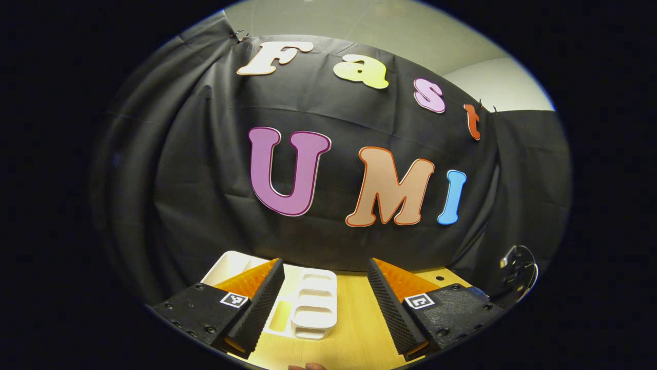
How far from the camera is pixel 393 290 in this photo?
0.079 meters

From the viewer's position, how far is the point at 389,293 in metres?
0.076

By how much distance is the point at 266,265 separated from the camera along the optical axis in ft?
0.389
